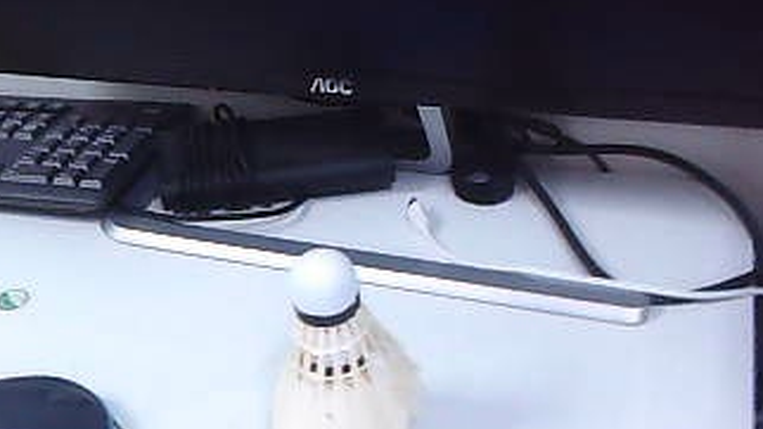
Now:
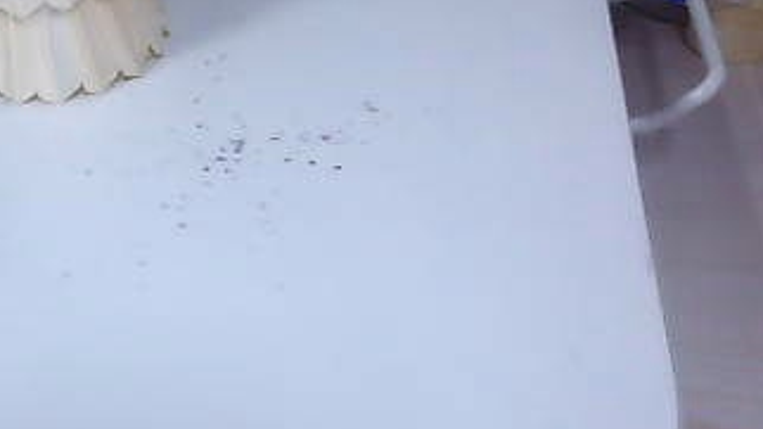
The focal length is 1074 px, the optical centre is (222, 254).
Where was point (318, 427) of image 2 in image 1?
out of view
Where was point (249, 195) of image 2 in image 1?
out of view
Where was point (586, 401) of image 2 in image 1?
out of view
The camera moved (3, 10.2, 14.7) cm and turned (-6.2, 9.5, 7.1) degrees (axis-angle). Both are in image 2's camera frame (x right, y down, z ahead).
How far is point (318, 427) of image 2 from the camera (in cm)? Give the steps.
Match in image 1: out of view, so can't triangulate
Depth by eye ≈ 20.4 cm
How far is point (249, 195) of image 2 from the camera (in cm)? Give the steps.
Match in image 1: out of view, so can't triangulate
Depth by eye ≈ 26.2 cm
